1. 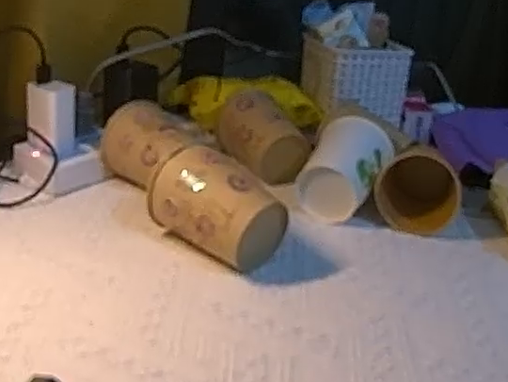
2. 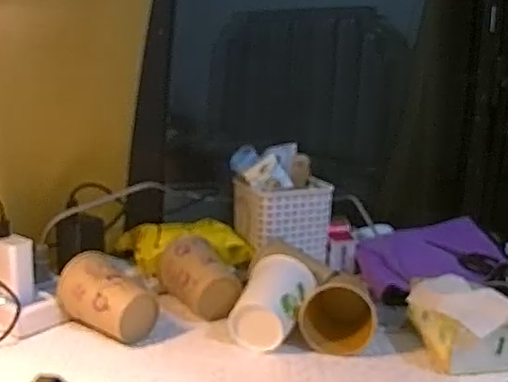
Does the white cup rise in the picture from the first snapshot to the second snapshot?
No
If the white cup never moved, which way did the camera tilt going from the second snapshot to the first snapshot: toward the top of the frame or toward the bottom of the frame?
Toward the bottom of the frame
